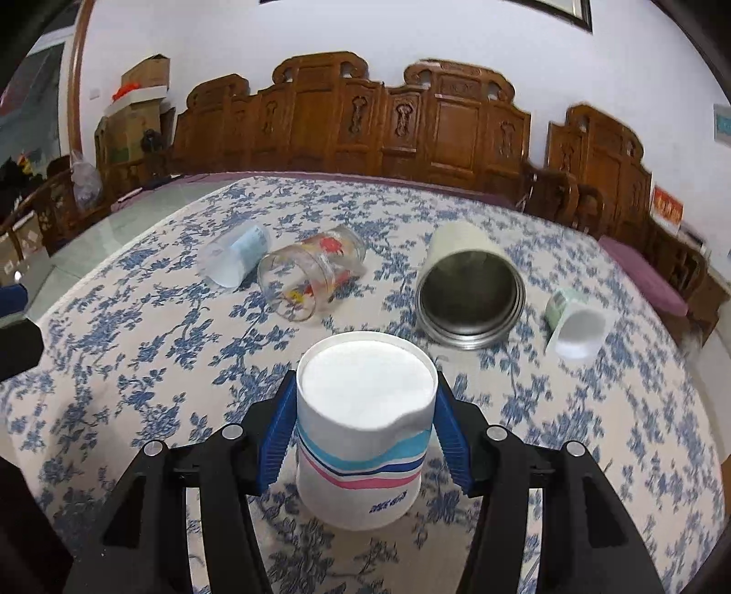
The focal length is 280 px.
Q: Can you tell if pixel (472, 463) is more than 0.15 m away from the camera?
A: No
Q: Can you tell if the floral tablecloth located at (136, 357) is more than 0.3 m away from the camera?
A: No
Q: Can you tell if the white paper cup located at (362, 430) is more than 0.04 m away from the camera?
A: Yes
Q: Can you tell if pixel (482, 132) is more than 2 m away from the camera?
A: No
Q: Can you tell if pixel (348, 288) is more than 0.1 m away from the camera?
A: Yes
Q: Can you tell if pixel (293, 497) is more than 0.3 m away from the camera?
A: No
